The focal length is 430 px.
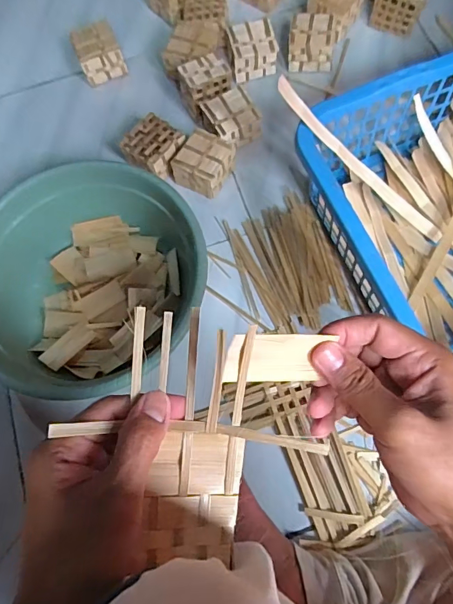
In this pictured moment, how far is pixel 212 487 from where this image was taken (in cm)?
25.7

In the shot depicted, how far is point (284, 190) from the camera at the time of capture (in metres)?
0.643

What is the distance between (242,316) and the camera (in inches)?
23.44

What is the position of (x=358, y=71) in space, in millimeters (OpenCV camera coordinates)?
(219, -383, 712)

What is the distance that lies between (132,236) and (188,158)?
13.7 cm

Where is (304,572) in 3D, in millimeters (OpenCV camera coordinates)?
(84, 289, 458)

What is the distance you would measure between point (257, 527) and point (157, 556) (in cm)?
26.2

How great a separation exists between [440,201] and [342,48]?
329mm

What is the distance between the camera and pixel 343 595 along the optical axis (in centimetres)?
44.4

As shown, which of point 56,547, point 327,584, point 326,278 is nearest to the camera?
point 56,547

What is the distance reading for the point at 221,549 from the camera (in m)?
0.256

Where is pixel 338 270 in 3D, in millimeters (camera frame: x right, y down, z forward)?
(156, -43, 599)

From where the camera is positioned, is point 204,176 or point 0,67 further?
point 0,67

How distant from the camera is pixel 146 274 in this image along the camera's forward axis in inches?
23.55

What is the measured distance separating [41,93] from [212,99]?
31.2cm

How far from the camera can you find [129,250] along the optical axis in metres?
0.611

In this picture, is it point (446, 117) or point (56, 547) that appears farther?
point (446, 117)

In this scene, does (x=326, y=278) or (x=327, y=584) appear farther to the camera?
(x=326, y=278)

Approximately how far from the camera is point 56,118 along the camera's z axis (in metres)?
0.717

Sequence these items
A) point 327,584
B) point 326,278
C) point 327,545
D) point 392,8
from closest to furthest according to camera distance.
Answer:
point 327,584 → point 327,545 → point 326,278 → point 392,8

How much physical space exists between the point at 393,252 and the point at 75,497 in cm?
51.3

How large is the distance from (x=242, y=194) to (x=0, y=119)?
435mm

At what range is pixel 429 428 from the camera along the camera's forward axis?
8.75 inches
